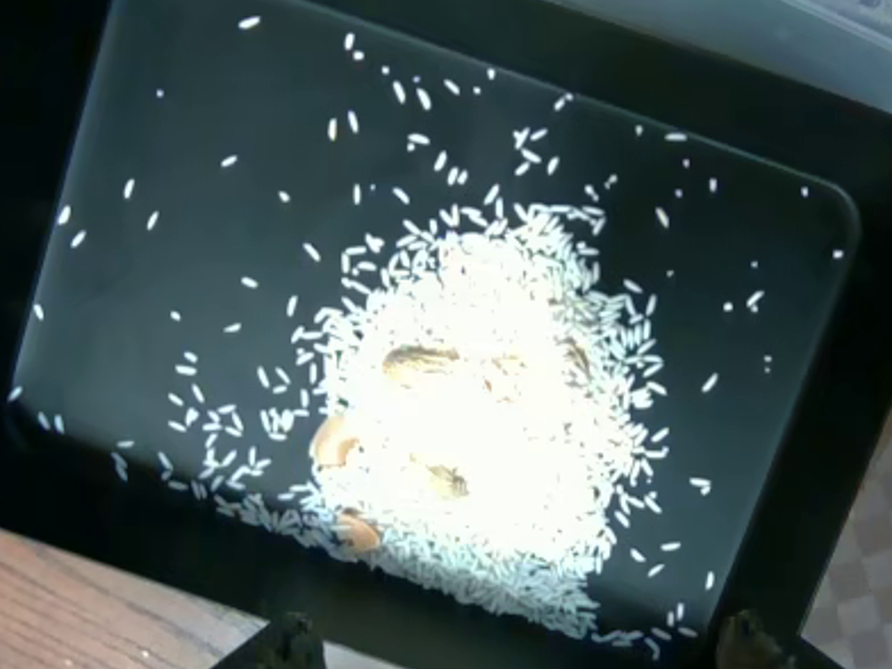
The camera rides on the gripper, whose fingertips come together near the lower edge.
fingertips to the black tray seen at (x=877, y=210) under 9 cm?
No

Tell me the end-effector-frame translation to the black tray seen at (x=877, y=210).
Right 11.0 cm; up 2.3 cm; forward 15.3 cm

